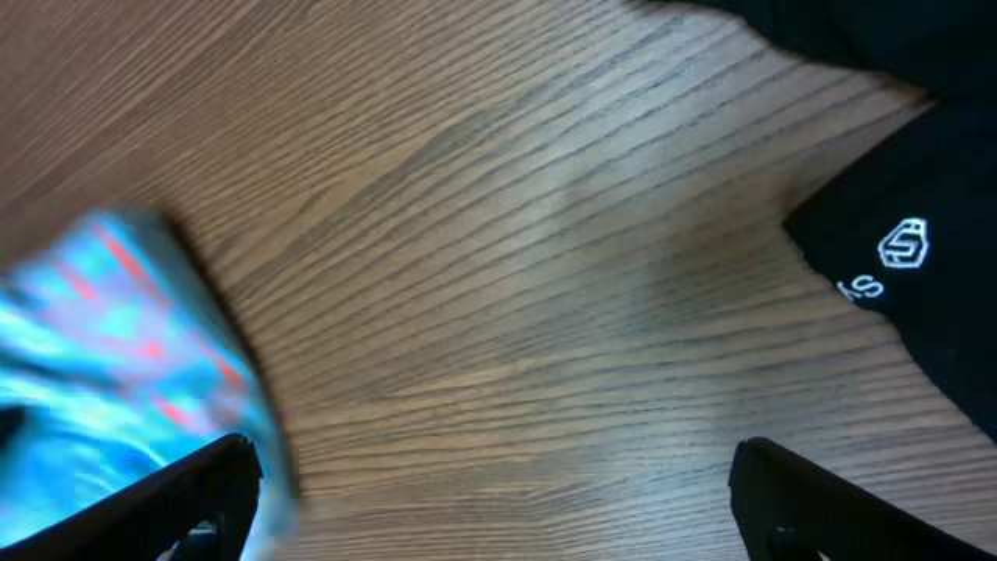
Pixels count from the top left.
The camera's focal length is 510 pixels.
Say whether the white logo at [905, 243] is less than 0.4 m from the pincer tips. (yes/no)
Yes.
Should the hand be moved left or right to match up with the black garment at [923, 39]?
Right.
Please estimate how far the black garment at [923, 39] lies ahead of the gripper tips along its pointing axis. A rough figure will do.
11 cm.
